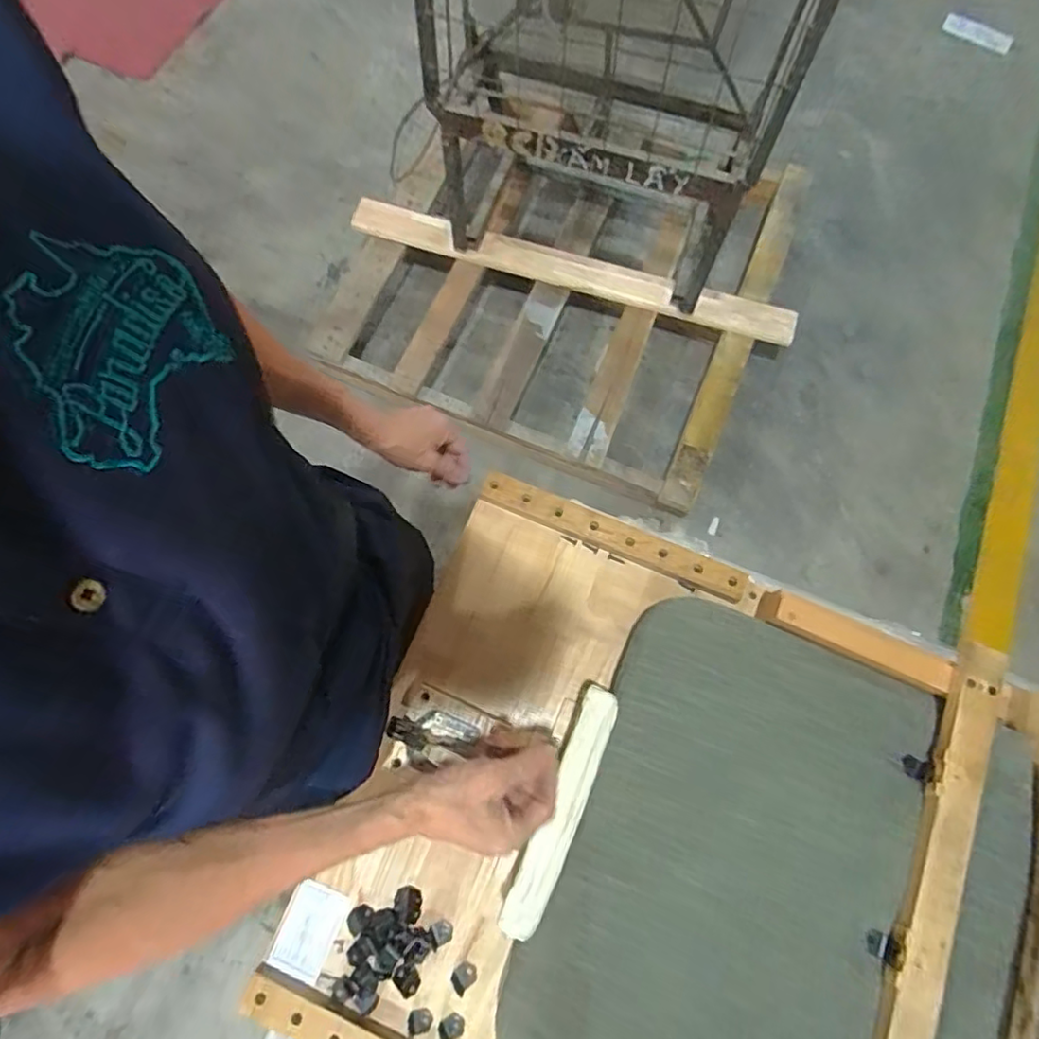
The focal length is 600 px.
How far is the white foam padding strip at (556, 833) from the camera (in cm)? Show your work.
Opposite edges: (605, 690), (512, 940)
True span ≈ 23.1 cm
Apparent span = √((605 - 512)² + (940 - 690)²) = 267 px
Depth = focal length × true span / apparent span = 600 × 23.1 / 267 = 51.9 cm
